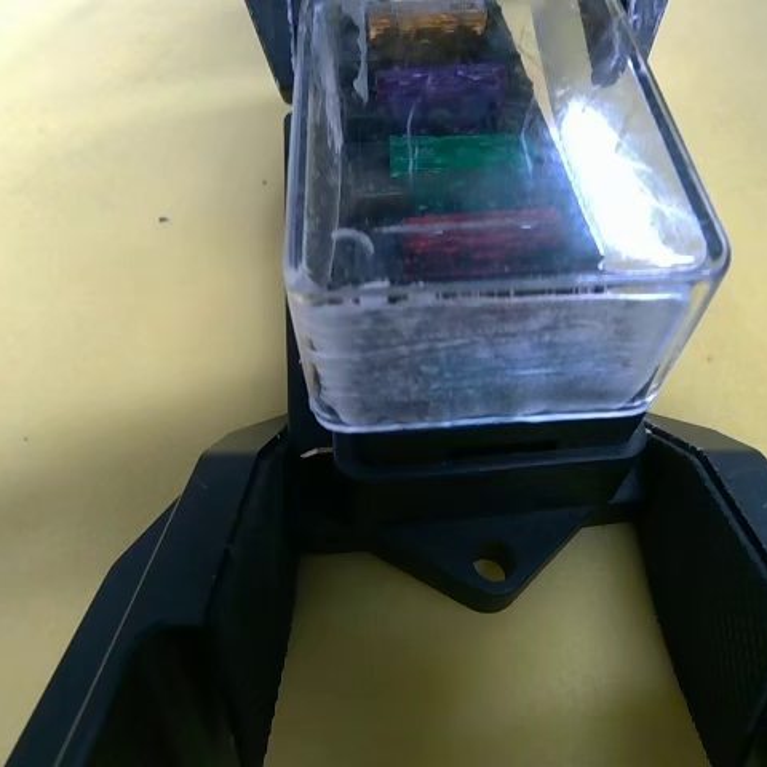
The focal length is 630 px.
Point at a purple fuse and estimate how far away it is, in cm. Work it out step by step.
Pixel: (457, 96)
Edge pixels: (381, 102), (504, 93)
Size in pixels = √((504 − 381)² + (102 − 93)²) = 123 px
Actual size ≈ 1.5 cm
Distance = focal length × actual size / size in pixels = 630 × 1.5 / 123 = 7.7 cm
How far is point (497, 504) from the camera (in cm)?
7.9
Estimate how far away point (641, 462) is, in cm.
8.3
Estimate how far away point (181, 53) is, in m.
0.171
